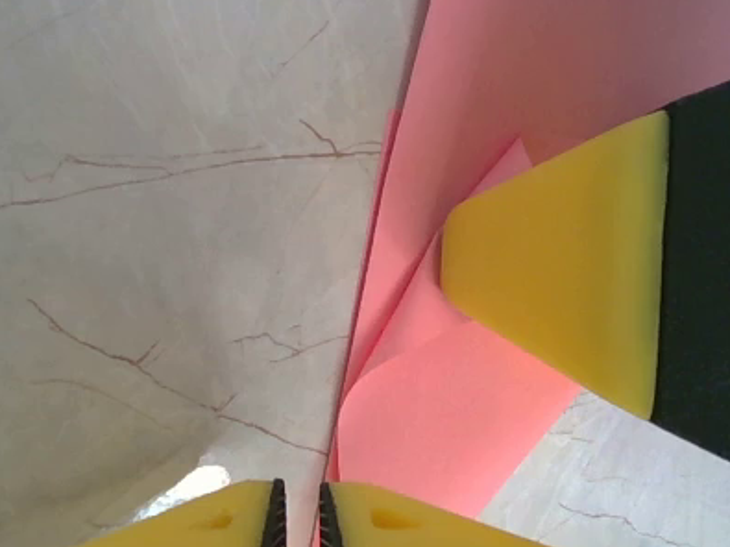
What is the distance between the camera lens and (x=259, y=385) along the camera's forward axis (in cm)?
10.3

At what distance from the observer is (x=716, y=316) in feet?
0.267

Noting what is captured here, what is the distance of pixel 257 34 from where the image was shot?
0.298 feet

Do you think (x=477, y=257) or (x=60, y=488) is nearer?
(x=60, y=488)

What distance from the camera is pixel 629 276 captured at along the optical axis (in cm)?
8.5

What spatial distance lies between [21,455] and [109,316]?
0.064 feet

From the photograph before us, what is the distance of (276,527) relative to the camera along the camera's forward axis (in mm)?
79

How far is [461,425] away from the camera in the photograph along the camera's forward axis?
13.1cm

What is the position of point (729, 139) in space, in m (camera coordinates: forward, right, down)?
(0.080, 0.038, -0.014)

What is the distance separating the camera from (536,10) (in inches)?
4.74

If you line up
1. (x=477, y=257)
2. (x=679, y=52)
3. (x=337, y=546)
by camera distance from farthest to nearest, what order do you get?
(x=679, y=52), (x=477, y=257), (x=337, y=546)

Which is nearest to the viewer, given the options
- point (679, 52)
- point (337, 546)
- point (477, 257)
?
point (337, 546)

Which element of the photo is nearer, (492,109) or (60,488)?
(60,488)

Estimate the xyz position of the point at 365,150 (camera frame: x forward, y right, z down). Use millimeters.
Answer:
(105, 0, -18)

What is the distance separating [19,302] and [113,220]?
0.014 metres

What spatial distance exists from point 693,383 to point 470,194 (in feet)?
0.159

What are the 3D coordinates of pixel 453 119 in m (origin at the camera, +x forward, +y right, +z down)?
(0.114, 0.014, -0.024)

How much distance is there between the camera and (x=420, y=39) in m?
0.107

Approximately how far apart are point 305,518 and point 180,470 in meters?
0.025

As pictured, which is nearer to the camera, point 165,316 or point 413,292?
point 165,316

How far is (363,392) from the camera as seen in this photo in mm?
115

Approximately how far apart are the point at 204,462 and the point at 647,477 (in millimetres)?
118
